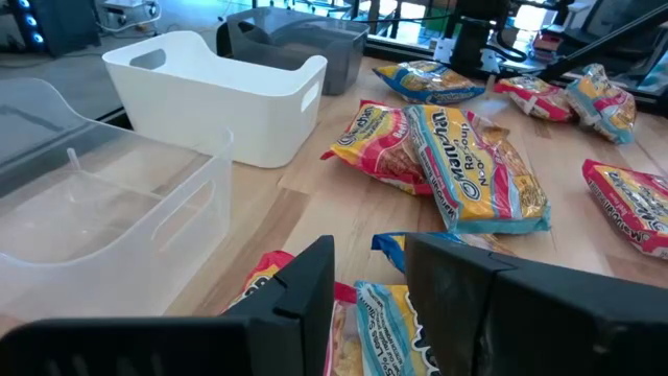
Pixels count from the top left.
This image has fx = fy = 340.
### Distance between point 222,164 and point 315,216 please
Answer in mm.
97mm or so.

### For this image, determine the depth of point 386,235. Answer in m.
Somewhere near 0.229m.

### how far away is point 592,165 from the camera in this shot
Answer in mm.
It's about 367mm away.

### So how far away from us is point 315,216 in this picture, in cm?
Point 315,216 sits about 29.6cm away.

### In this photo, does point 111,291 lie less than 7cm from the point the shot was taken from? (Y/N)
N.

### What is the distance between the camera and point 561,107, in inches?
I'd say 19.8in.

